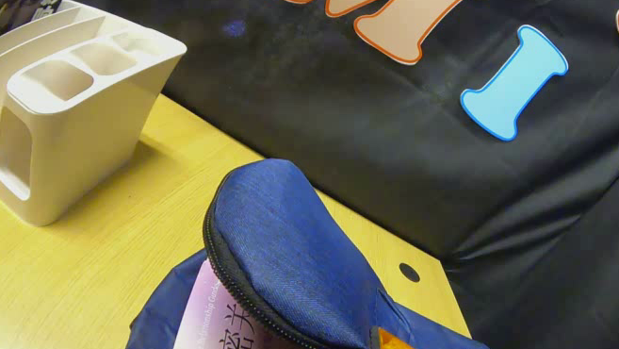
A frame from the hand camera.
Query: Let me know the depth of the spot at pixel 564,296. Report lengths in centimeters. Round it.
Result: Maybe 49 centimeters.
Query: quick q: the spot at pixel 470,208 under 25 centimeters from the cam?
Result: no
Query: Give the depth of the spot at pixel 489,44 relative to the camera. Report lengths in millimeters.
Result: 472 millimeters from the camera.
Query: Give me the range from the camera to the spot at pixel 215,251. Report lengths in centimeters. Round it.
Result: 11 centimeters or so.
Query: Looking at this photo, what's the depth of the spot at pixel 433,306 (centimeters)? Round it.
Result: Roughly 46 centimeters.
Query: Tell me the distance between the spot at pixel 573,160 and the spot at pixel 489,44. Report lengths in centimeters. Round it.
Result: Roughly 38 centimeters in a straight line.
